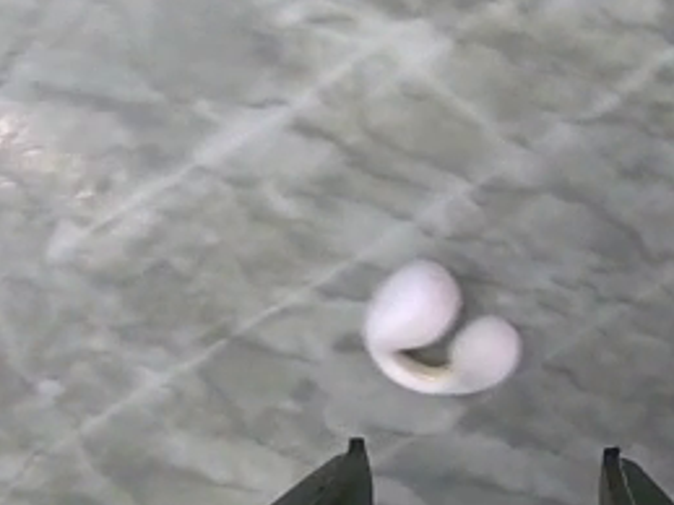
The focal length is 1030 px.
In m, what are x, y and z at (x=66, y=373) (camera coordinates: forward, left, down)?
(0.195, 0.048, 0.022)

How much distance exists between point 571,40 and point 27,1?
90 mm

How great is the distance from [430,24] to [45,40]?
2.50 inches

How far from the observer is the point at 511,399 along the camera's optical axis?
19.1cm

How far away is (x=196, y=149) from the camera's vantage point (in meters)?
0.185

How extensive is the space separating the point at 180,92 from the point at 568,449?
0.096 metres

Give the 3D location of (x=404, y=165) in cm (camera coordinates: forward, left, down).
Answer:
(18.3, -1.2, -1.5)

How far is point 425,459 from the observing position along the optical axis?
0.194 meters

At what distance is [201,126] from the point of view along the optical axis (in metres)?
0.184

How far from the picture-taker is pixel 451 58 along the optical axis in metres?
0.178

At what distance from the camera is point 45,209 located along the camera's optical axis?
189 mm

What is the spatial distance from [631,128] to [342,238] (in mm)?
55

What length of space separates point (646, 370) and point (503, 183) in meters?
0.045

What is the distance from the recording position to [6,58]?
0.602ft

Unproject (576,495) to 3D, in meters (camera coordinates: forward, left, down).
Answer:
(0.194, -0.047, 0.048)

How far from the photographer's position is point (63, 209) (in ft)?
0.619

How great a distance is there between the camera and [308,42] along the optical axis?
18.0cm

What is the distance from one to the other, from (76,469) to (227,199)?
0.195ft
